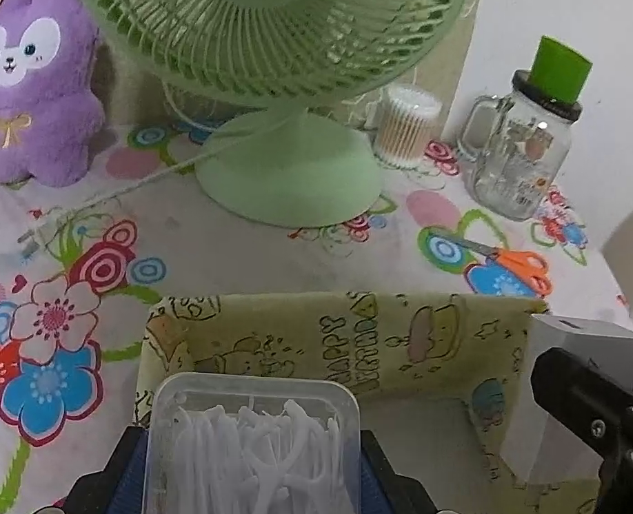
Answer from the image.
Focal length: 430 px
Ranking the charger @ (534, 437) and the purple plush toy @ (37, 80) by distance from the camera, which comes out farther? The purple plush toy.
What's the camera depth reading for the yellow cartoon-print fabric basket @ (344, 331)? 188 mm.
distance from the yellow cartoon-print fabric basket @ (344, 331) to the charger @ (534, 437)? 95 mm.
Work out how far pixel (443, 187) is from the camera's viewpoint. 426 mm.
how far away is pixel (356, 272) from the camera in this shot 324 mm.
Say how far the purple plush toy @ (37, 80) is from pixel (443, 187). 397 mm.
Pixel (152, 222) vs pixel (583, 228): is the first one nearer the camera? Yep.
Compare the depth of pixel (425, 307) and pixel (123, 173); which is closer to the camera? Pixel (425, 307).
